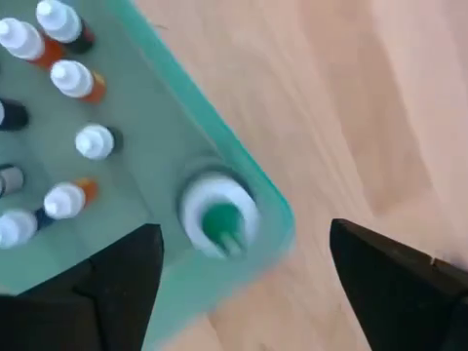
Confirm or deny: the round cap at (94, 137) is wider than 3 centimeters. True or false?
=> false
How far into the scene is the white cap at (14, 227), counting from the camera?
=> 16.8 centimeters
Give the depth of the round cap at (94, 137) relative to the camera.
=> 16.8 centimeters
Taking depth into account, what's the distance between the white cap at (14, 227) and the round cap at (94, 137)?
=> 6.4 centimeters
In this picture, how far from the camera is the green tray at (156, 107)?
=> 20.0 centimeters
